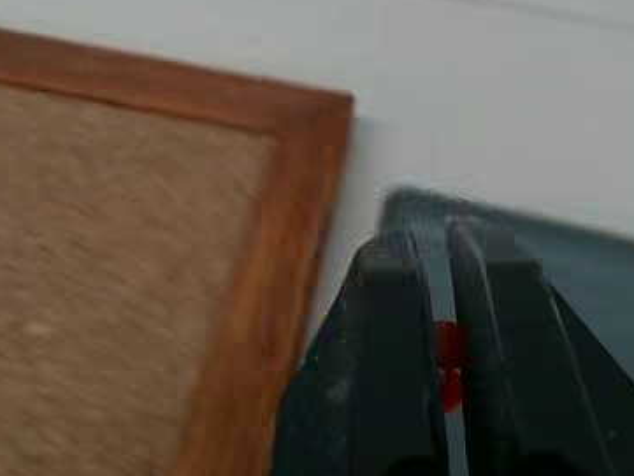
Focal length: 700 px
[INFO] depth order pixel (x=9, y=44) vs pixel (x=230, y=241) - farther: pixel (x=9, y=44)
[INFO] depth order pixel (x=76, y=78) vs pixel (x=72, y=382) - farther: pixel (x=76, y=78)
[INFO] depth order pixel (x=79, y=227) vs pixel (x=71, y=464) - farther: pixel (x=79, y=227)
